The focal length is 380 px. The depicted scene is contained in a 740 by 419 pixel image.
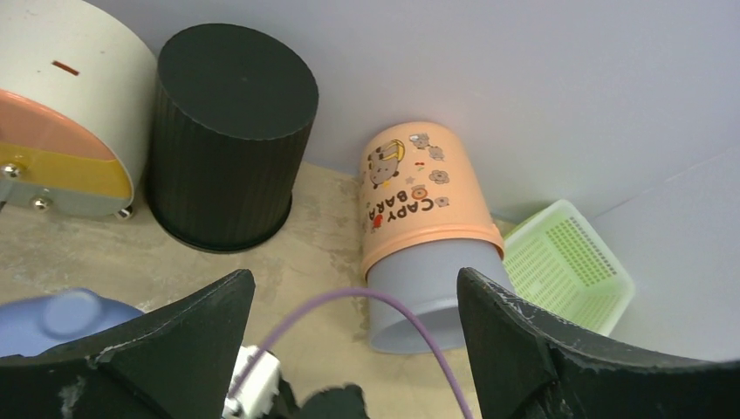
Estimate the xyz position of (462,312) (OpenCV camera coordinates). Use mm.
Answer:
(32, 37, 139)

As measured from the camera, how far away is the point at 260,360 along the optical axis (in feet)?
1.07

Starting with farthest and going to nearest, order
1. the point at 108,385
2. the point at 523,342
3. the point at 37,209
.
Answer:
the point at 37,209 → the point at 523,342 → the point at 108,385

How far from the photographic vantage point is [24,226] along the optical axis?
0.52 metres

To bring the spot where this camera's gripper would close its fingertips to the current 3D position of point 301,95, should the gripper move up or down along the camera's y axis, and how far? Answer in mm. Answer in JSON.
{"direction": "up", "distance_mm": 172}

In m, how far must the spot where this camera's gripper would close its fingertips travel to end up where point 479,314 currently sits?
0.05

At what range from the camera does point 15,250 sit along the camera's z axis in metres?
0.50

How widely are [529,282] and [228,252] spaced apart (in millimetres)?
648

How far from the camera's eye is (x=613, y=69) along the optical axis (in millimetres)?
587

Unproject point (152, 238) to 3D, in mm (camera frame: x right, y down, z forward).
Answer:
(-345, 39, 577)

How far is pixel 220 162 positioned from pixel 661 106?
2.385 feet

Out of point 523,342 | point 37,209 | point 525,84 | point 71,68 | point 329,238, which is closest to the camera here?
point 523,342

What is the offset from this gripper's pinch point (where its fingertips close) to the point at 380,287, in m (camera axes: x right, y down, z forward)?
(0.014, 0.084, 0.402)

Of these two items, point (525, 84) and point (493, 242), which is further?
point (525, 84)

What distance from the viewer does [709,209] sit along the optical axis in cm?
74.3

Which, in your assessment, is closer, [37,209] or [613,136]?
[37,209]

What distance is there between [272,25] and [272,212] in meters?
0.27

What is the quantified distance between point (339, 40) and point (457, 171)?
0.27 m

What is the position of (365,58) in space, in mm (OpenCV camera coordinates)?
(-15, -235, 567)

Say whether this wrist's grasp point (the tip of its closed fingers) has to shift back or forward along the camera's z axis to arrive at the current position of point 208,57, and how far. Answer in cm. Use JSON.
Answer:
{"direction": "forward", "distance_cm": 28.9}

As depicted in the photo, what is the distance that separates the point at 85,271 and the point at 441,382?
588 mm

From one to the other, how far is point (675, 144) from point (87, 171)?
98.6 centimetres

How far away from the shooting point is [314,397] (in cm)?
29.1

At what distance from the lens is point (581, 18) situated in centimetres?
51.6

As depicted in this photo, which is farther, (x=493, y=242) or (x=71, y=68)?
(x=493, y=242)

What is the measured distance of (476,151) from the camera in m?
0.75

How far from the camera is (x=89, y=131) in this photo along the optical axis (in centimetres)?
39.7
